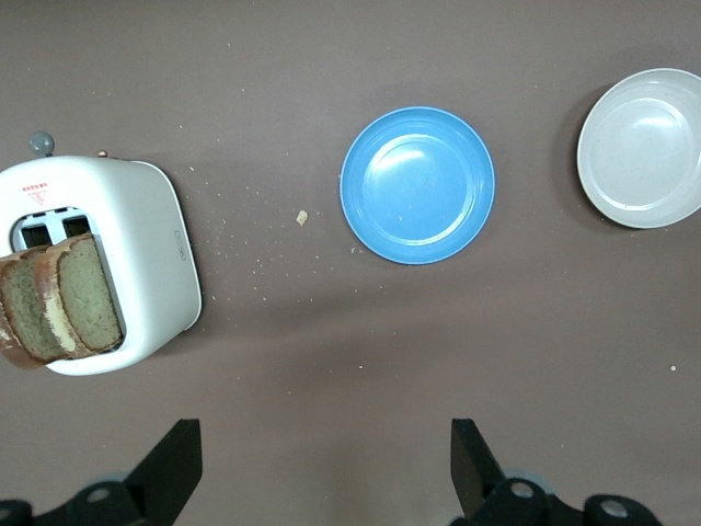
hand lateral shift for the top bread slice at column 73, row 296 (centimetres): left 23.5
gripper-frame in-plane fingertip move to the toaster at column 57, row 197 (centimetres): left 27.6, up 10.8
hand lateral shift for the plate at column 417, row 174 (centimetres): right 9.2
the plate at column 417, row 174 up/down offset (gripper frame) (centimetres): up 14.8
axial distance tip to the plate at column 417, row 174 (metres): 0.403
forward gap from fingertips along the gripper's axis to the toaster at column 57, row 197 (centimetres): 25.0
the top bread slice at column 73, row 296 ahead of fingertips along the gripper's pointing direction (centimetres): 20.5
